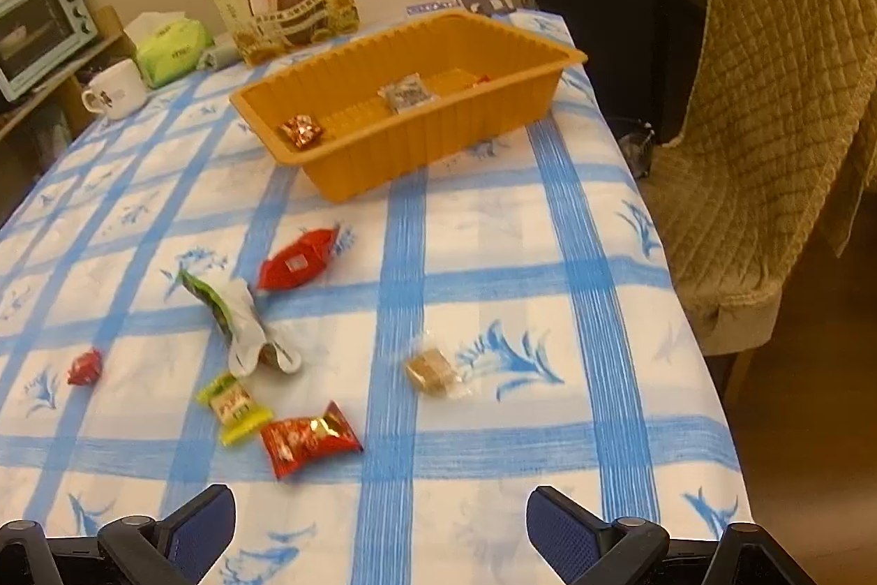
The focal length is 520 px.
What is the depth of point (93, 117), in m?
1.231
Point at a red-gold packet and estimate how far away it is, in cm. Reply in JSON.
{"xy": [311, 438], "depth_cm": 26.3}
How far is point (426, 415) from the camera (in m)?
0.275
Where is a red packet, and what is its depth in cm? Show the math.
Pixel: (296, 260)
Edge pixels: (263, 289), (338, 235)
Size in the image = √((338 − 263)² + (289 − 235)²) = 92 px
Actual size ≈ 6.2 cm
Distance = focal length × actual size ÷ size in the image = 520 × 6.2 ÷ 92 = 35.0 cm
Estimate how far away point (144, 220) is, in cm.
47.8
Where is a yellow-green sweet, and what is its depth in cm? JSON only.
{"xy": [232, 409], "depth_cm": 29.2}
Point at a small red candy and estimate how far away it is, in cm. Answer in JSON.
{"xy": [84, 367], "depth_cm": 34.2}
